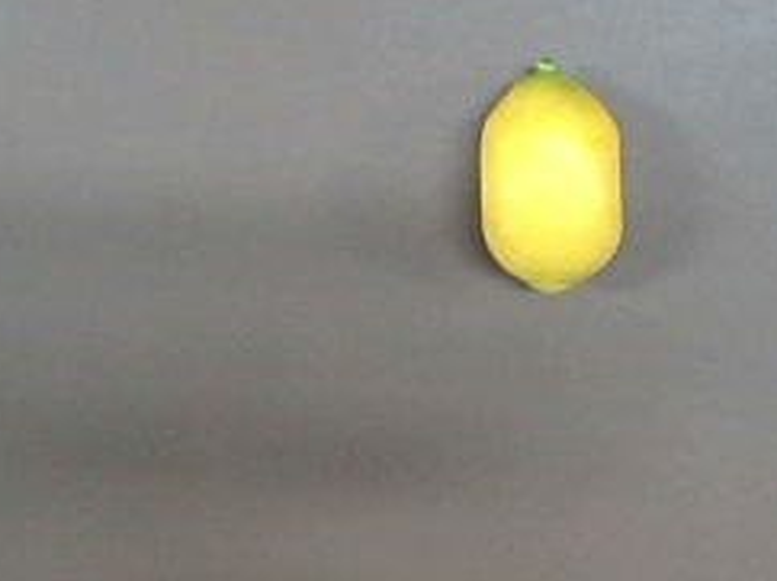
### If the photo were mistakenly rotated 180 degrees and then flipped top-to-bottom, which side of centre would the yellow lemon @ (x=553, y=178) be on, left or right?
Left.

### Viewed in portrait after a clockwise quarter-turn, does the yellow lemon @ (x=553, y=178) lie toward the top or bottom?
Bottom.

